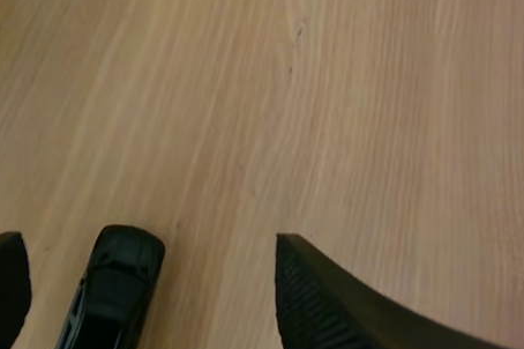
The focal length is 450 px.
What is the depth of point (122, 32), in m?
0.221
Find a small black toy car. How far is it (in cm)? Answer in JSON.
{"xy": [98, 340], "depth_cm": 15.4}
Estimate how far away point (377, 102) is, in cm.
22.5
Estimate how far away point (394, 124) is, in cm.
22.2
